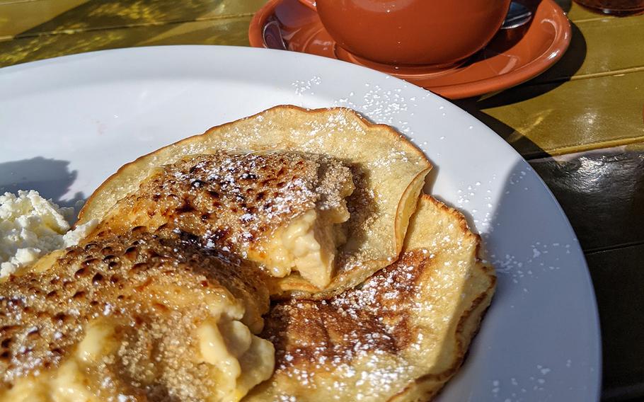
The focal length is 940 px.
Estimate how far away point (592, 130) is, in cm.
51.7
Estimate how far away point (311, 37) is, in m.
0.606
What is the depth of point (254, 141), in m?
0.481
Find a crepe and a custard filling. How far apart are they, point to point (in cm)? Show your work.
Crepe: at (317, 136), depth ≈ 47.4 cm
Custard filling: at (308, 245), depth ≈ 39.9 cm
Difference in the image plane ≈ 5.1 cm
Depth difference = 47.4 − 39.9 = 7.5 cm
Straight-line distance = √(difference in the image plane² + depth difference²) = √(5.1² + 7.5²) = 9.1 cm
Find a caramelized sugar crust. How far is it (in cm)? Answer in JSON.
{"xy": [232, 196], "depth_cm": 42.7}
